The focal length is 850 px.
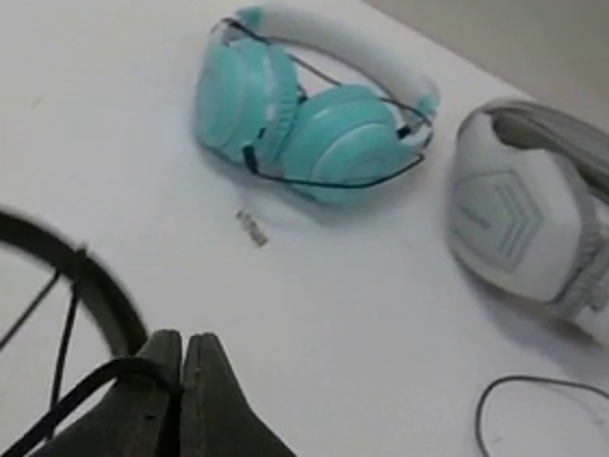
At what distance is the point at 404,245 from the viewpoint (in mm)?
609

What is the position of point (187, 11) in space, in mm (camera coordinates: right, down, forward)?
(-97, -177, 694)

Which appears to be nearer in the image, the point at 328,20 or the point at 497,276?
the point at 497,276

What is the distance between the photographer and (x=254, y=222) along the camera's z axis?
578mm

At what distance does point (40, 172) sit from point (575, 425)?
0.382 meters

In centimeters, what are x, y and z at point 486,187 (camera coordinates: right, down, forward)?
(11.8, -2.7, 57.6)

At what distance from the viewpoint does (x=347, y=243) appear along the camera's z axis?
23.34 inches

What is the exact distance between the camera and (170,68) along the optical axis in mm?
645

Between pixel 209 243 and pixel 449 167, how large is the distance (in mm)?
223

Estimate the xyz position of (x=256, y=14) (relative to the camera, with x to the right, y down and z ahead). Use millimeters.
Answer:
(-39, -168, 671)

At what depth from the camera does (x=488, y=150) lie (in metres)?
0.594

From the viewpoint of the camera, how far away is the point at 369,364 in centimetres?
53.5

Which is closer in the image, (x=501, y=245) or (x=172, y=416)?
(x=172, y=416)

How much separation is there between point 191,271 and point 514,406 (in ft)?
0.729

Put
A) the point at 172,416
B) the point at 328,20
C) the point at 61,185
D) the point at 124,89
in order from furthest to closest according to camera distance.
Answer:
the point at 328,20 → the point at 124,89 → the point at 61,185 → the point at 172,416

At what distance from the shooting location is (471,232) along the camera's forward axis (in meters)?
0.585

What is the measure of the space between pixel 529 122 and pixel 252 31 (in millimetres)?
221

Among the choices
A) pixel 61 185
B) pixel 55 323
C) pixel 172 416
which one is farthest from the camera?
pixel 61 185

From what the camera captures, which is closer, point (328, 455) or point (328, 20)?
point (328, 455)

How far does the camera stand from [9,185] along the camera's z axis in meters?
0.527

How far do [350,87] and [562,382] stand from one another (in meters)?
0.241

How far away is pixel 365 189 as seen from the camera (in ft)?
1.976

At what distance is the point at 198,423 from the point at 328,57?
63.8cm
